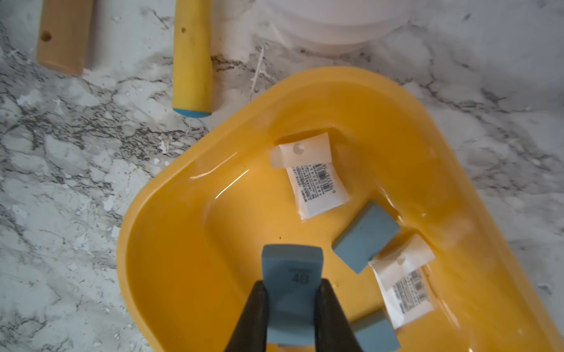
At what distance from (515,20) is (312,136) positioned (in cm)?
14.9

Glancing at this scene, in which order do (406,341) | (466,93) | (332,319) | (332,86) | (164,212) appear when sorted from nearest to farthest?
(332,319)
(332,86)
(164,212)
(466,93)
(406,341)

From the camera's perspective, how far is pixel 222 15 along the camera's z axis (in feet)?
0.49

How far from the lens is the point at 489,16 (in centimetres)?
13.6

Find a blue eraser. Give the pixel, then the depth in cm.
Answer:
(291, 270), 8.3 cm

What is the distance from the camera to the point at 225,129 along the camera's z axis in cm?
9.4

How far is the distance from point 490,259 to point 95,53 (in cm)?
28.0

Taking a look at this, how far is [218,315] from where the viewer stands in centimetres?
14.7

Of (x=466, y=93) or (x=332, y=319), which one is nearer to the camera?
(x=332, y=319)

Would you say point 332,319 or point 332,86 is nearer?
point 332,319

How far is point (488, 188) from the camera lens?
5.81 inches

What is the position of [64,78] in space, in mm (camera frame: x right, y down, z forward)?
(-169, -71, 168)

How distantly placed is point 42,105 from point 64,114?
0.062 ft

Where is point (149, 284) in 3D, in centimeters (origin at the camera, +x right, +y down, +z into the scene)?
(-7.1, 5.4, 11.5)

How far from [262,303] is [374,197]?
109 mm

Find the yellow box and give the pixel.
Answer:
(309, 78)

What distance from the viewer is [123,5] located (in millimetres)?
157

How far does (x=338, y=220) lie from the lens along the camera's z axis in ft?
0.52

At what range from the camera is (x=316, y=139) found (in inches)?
5.63
